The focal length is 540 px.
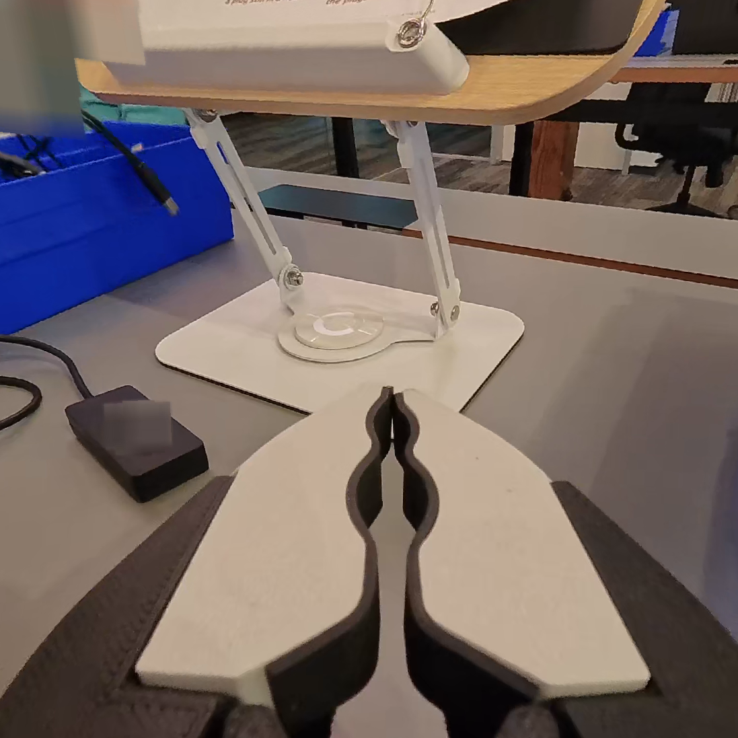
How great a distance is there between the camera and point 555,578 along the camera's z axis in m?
0.07

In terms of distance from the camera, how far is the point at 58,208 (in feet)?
1.43

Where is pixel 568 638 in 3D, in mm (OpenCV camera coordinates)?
(26, 35, 65)

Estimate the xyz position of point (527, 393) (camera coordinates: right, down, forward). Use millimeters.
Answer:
(95, 17, 316)

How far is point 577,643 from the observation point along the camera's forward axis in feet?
0.21

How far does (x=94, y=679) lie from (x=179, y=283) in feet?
1.55

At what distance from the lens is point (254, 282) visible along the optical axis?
491 mm

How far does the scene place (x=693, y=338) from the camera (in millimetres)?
356

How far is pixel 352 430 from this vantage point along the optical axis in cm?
10.8

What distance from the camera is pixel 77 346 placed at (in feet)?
1.34

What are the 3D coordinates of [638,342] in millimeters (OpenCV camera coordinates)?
(180, -16, 356)

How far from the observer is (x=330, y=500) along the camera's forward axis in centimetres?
8.9

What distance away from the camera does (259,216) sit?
39.5cm
